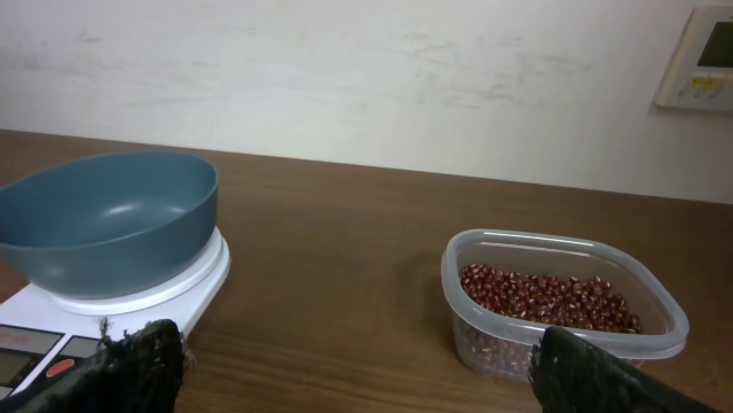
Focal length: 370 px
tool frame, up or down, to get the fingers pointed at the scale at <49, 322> down
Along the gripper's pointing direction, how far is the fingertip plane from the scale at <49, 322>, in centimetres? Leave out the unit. 14.5
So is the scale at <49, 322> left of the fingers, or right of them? left
